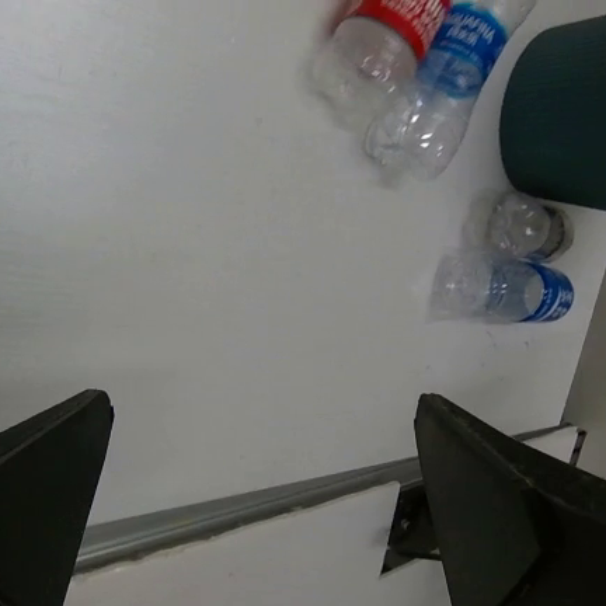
How far is the bottle seen at <376, 48> from where the fingertips are in metres? Leave out the unit. Answer: 0.315
